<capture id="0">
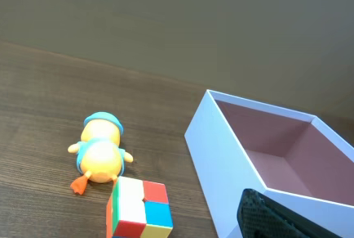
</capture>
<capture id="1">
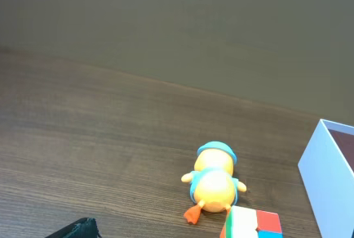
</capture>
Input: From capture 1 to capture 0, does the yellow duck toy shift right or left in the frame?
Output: left
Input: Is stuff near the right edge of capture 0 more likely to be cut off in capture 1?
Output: yes
